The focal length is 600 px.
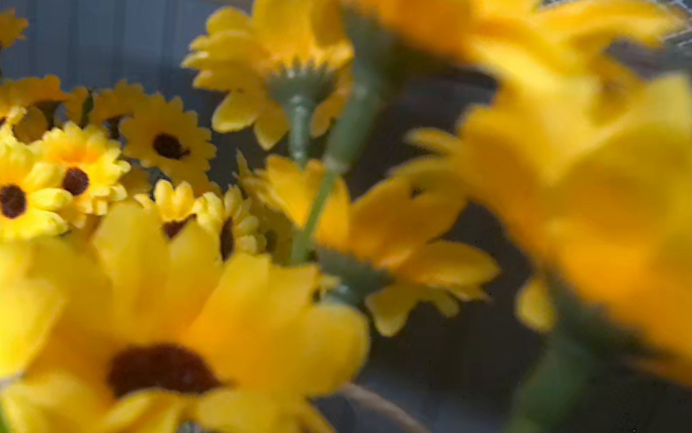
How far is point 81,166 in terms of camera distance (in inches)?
8.14

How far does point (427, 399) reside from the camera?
0.50 meters

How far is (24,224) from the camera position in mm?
190

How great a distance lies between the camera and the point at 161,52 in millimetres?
502

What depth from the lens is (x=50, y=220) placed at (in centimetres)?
19.2

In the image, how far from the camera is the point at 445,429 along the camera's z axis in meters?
0.50

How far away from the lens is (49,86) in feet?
0.80
